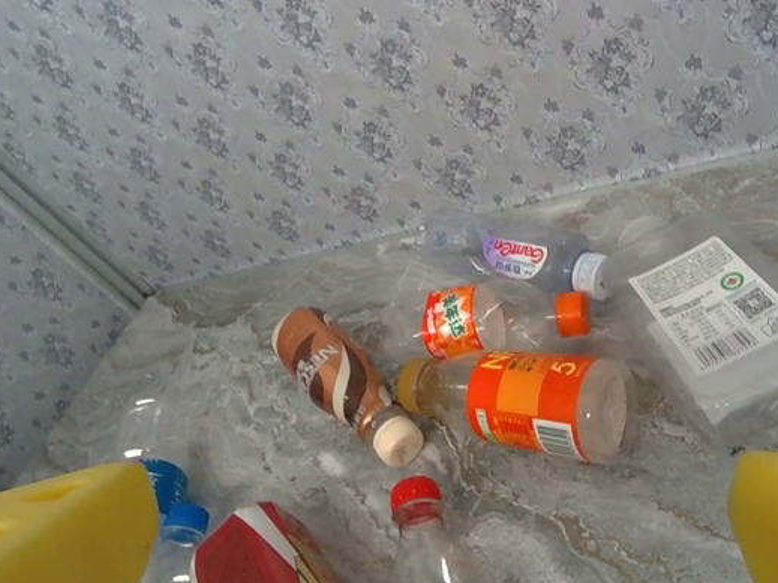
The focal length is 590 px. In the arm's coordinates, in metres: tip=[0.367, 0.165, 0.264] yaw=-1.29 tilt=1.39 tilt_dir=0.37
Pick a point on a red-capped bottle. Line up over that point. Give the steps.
Red-capped bottle: at (432, 564)
Where the gripper would land: below the image
Gap right in the image ≈ -0.105 m
Gap up in the image ≈ 0.095 m
Image right, in the arm's axes = (cos(yaw), sin(yaw)) = (cos(-1.29), sin(-1.29)) = (0.277, -0.961)
Image up, in the arm's axes = (-sin(yaw), cos(yaw)) = (0.961, 0.277)
Move = gap right × image right + gap up × image up = -0.105 × (0.277, -0.961) + 0.095 × (0.961, 0.277) = (0.062, 0.127) m
Target = tip + move = (0.367, 0.165) + (0.062, 0.127) = (0.429, 0.292) m
Distance to move = √(0.062² + 0.127²) = 0.141 m
Already lined up (within 0.02 m)? 0.141 ≥ 0.02, so no
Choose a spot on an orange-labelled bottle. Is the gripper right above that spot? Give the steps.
Orange-labelled bottle: at (540, 406)
Where the gripper would land: below the image
Gap right in the image ≈ -0.028 m
Gap up in the image ≈ 0.155 m
Image right, in the arm's axes = (cos(yaw), sin(yaw)) = (cos(-1.29), sin(-1.29)) = (0.277, -0.961)
Image up, in the arm's axes = (-sin(yaw), cos(yaw)) = (0.961, 0.277)
Move = gap right × image right + gap up × image up = -0.028 × (0.277, -0.961) + 0.155 × (0.961, 0.277) = (0.141, 0.070) m
Target = tip + move = (0.367, 0.165) + (0.141, 0.070) = (0.508, 0.235) m
Distance to move = √(0.141² + 0.070²) = 0.157 m
Lined up (within 0.02 m)? 0.157 ≥ 0.02, so no
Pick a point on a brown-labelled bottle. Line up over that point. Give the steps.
Brown-labelled bottle: at (327, 372)
Where the gripper would land: below the image
Gap right in the image ≈ -0.183 m
Gap up in the image ≈ 0.246 m
Image right, in the arm's axes = (cos(yaw), sin(yaw)) = (cos(-1.29), sin(-1.29)) = (0.277, -0.961)
Image up, in the arm's axes = (-sin(yaw), cos(yaw)) = (0.961, 0.277)
Move = gap right × image right + gap up × image up = -0.183 × (0.277, -0.961) + 0.246 × (0.961, 0.277) = (0.186, 0.244) m
Target = tip + move = (0.367, 0.165) + (0.186, 0.244) = (0.553, 0.409) m
Distance to move = √(0.186² + 0.244²) = 0.307 m
Already lined up (within 0.02 m)? 0.307 ≥ 0.02, so no
